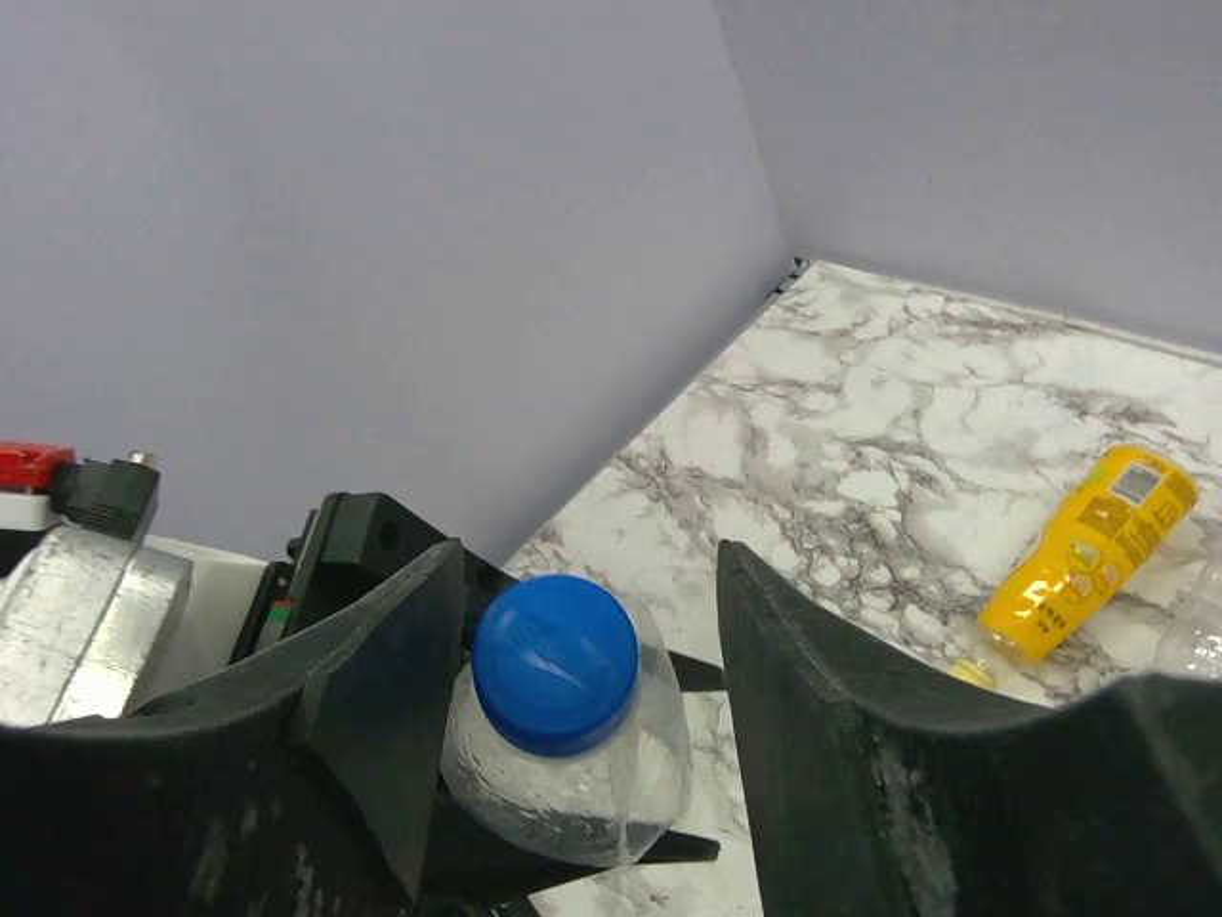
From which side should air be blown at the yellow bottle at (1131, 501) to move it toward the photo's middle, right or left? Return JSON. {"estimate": "right"}
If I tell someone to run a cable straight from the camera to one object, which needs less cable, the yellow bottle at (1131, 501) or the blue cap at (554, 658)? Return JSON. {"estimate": "the blue cap"}
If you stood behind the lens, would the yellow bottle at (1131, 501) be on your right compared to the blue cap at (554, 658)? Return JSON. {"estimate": "yes"}
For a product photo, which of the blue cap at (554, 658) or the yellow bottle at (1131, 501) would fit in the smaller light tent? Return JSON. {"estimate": "the blue cap"}
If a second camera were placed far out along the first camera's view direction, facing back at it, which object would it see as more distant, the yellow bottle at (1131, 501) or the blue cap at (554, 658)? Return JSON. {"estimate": "the blue cap"}
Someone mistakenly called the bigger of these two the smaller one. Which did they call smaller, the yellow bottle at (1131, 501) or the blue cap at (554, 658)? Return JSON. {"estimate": "the yellow bottle"}
